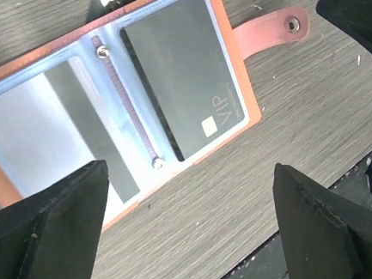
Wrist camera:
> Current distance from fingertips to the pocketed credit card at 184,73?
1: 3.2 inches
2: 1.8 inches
1
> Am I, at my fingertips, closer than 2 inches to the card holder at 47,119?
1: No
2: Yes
1
